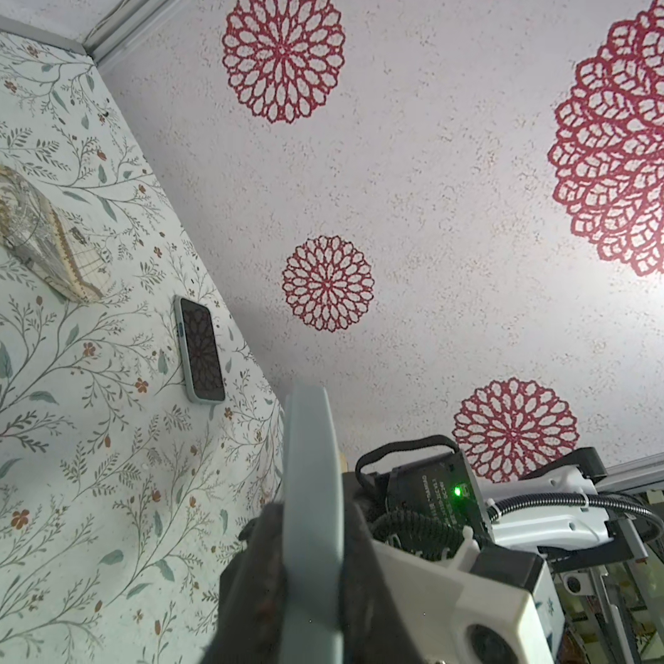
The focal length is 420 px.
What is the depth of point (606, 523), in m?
0.389
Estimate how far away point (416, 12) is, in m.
0.626
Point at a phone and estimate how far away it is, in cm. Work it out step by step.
Pixel: (196, 330)
Edge pixels: (190, 300), (208, 402)
Apparent size = sqrt((208 - 190)^2 + (402 - 300)^2) = 104 px
True size ≈ 14.1 cm
Distance = focal length * true size / apparent size = 420 * 14.1 / 104 = 56.9 cm
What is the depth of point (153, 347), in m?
0.527
